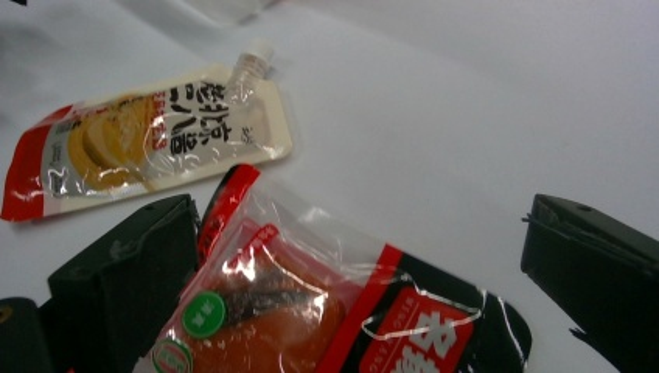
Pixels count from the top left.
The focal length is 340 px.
Input: is the camera less than 300 millimeters away from the bag near <327, 310>
Reply YES or NO.
Output: YES
Input: The pouch near <146, 140> — depth?
Output: From the viewpoint of this photo, the pouch near <146, 140> is 194 millimeters away.
Input: Between the spot at pixel <418, 268> and the spot at pixel <445, 199>, which is at greater depth?
Output: Of the two, the spot at pixel <418, 268> and the spot at pixel <445, 199>, the farther is the spot at pixel <445, 199>.
Input: What's the depth to the spot at pixel <599, 145>?
Output: The estimated depth of the spot at pixel <599, 145> from the camera is 186 millimeters.
